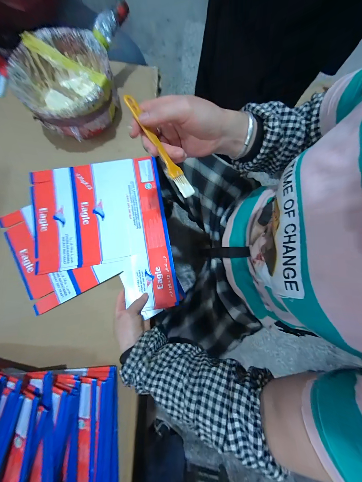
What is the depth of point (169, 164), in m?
0.223
